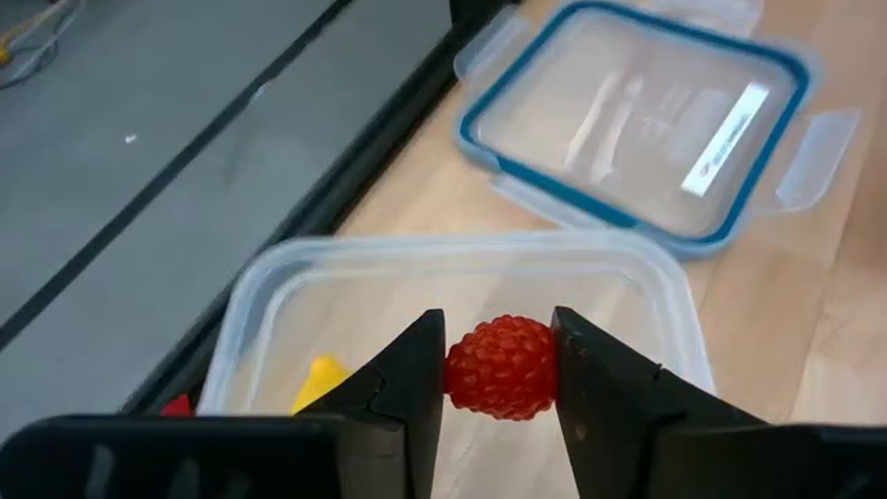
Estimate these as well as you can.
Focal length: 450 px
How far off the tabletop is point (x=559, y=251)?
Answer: 64 mm
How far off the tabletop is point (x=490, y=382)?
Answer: 124 mm
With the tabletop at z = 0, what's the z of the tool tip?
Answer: 109 mm
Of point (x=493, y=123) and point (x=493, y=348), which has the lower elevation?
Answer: point (x=493, y=123)
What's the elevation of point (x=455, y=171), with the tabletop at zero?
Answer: 0 mm
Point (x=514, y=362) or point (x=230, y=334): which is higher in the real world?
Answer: point (x=514, y=362)
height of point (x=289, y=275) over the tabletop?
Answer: 57 mm
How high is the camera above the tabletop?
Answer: 215 mm
